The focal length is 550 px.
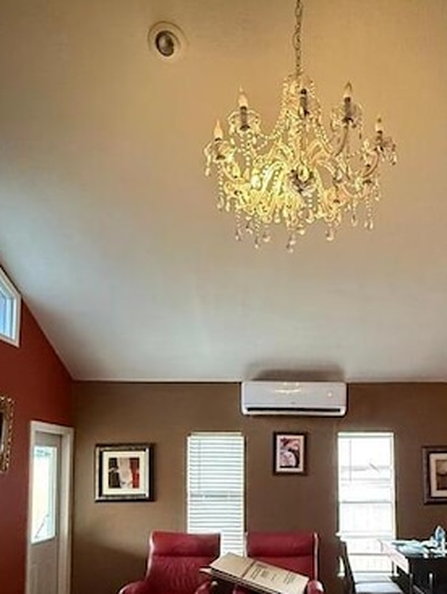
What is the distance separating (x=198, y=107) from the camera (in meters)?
3.85

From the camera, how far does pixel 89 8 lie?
3.54 m

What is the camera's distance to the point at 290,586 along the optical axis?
439 cm

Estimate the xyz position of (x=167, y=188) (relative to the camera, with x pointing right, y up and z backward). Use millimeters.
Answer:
(-352, 674, -4248)

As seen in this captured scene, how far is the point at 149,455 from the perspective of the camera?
5.75 meters

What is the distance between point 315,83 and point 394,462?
3.65m

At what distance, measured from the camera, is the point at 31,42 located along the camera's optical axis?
3.72 metres

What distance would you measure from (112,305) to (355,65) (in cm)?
275

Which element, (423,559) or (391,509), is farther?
(391,509)

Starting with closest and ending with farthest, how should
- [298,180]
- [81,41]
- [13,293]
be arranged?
1. [298,180]
2. [81,41]
3. [13,293]

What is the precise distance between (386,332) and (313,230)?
1.35 metres

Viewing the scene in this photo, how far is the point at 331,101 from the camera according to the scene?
3724mm

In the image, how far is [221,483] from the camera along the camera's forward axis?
18.4 ft

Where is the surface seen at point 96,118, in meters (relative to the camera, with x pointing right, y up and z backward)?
(-0.74, 1.01, -3.98)

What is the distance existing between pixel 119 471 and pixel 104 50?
378cm

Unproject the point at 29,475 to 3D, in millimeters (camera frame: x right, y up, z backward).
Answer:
(-1725, -1629, -4994)

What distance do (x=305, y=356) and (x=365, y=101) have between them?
8.38 feet

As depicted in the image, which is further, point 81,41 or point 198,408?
point 198,408

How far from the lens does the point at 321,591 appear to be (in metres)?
4.34

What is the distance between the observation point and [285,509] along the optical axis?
214 inches

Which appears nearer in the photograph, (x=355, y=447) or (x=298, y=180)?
(x=298, y=180)

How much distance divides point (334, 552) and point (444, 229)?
3311 millimetres

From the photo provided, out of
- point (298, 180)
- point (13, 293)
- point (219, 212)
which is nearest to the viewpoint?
point (298, 180)
